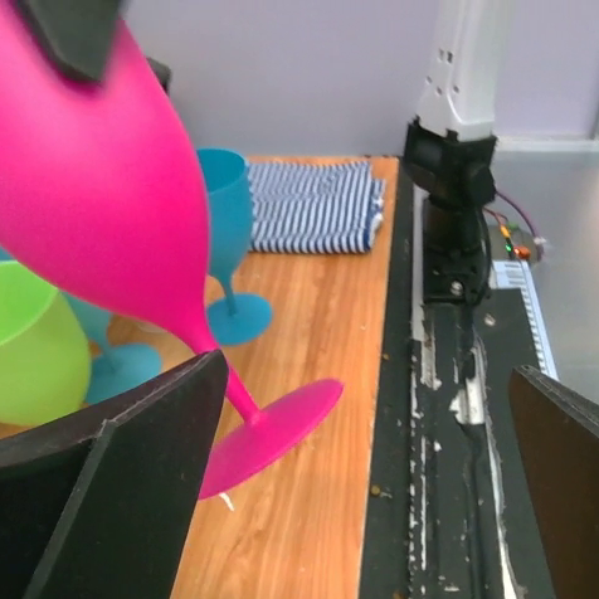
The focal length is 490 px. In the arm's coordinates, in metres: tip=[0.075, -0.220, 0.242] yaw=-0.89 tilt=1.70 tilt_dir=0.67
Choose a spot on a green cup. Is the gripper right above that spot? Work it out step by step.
Green cup: at (23, 346)
Going straight down, the gripper lands: below the picture
Gap right in the picture ≈ -0.196 m
Gap up in the picture ≈ 0.080 m
Picture right, in the arm's axes = (cos(yaw), sin(yaw)) = (cos(-0.89), sin(-0.89)) = (0.629, -0.777)
Picture up, in the arm's axes = (-sin(yaw), cos(yaw)) = (0.777, 0.629)
Move = gap right × picture right + gap up × picture up = -0.196 × (0.629, -0.777) + 0.080 × (0.777, 0.629) = (-0.061, 0.203) m
Goal = tip + move = (0.075, -0.220) + (-0.061, 0.203) = (0.014, -0.017) m
Distance to move = √((-0.061)² + 0.203²) = 0.212 m
Lined up (within 0.02 m)? 0.212 ≥ 0.02, so no
